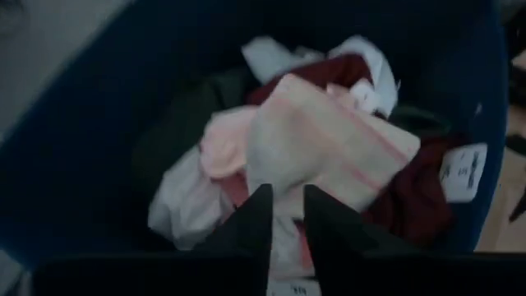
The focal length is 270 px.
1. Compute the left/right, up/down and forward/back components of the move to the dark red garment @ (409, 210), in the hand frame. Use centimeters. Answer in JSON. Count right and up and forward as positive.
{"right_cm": 9.0, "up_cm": -4.6, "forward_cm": 6.2}
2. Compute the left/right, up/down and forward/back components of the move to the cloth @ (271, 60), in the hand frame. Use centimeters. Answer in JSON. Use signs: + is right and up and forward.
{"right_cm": -0.4, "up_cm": 4.9, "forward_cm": 19.7}
